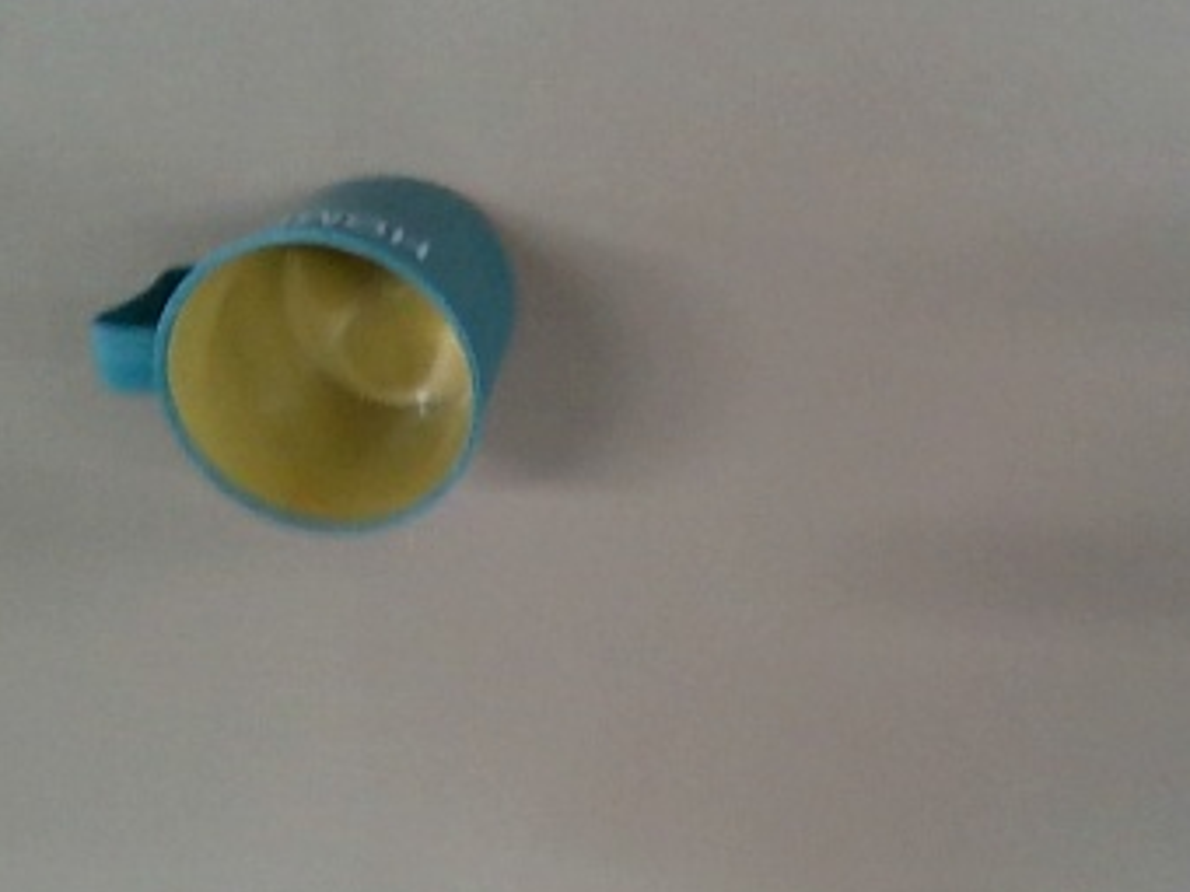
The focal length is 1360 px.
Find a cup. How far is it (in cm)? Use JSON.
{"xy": [323, 355], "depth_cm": 44.2}
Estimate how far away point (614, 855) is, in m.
0.526
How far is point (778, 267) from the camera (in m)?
0.428
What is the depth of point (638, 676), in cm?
49.3
